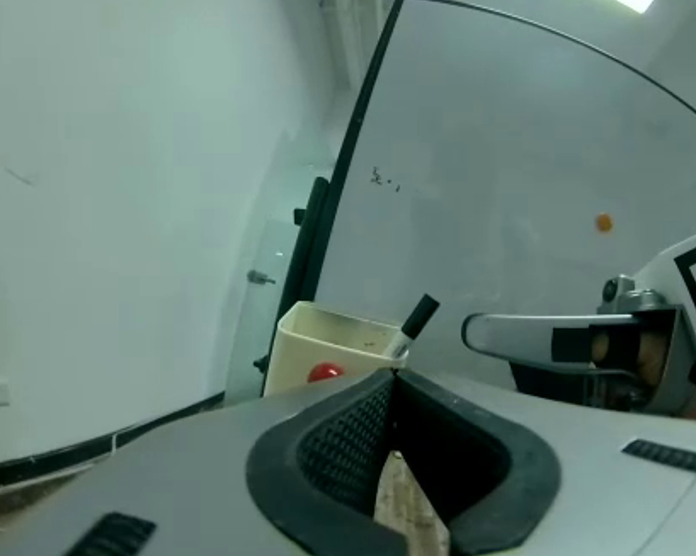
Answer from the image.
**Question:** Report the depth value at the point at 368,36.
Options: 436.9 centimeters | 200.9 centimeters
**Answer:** 200.9 centimeters

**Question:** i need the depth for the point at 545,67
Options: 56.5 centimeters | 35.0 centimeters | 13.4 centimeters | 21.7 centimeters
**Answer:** 35.0 centimeters

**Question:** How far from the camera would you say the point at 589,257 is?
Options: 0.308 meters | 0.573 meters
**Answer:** 0.308 meters

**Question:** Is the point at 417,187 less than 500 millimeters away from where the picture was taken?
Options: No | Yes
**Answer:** Yes

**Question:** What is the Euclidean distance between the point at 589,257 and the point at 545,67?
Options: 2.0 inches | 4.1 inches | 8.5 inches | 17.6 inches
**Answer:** 17.6 inches

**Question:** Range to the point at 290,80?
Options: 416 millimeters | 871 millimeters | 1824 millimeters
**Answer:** 1824 millimeters

